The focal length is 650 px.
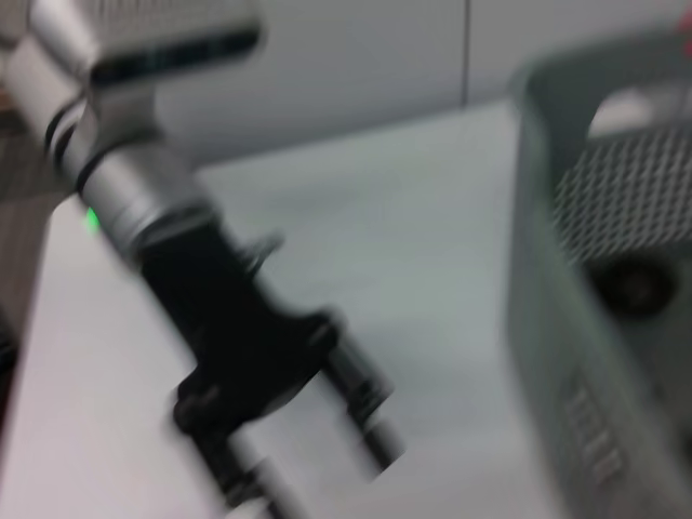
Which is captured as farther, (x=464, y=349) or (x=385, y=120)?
(x=385, y=120)

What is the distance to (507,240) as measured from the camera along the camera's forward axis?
533 millimetres

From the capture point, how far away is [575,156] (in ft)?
1.385

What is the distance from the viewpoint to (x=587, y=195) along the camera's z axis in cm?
44.9

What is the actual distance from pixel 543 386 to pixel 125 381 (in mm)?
294

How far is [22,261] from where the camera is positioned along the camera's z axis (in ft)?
5.714

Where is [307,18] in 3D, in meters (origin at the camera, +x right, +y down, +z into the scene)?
(-0.042, -0.228, 0.615)

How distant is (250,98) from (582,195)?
0.358 meters

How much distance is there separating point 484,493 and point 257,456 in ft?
0.477

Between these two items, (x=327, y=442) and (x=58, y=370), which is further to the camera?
(x=58, y=370)

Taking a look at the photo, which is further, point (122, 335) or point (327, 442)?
point (122, 335)

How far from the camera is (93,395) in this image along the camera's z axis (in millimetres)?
479

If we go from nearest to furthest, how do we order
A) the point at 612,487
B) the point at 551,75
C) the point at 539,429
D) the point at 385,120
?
the point at 612,487, the point at 551,75, the point at 539,429, the point at 385,120

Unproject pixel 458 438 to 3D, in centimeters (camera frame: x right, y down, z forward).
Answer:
(6.8, 11.2, 42.1)

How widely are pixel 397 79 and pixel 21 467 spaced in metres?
0.481

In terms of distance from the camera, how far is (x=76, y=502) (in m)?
0.422

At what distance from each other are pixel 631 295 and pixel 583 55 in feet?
0.609

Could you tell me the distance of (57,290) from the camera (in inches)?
22.05

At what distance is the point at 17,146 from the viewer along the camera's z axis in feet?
7.042

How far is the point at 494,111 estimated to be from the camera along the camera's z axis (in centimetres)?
65.8

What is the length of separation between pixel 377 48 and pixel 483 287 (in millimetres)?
281

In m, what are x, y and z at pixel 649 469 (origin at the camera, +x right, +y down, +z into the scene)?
(0.124, 0.086, 0.276)

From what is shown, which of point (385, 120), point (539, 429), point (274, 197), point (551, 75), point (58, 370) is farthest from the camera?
point (385, 120)
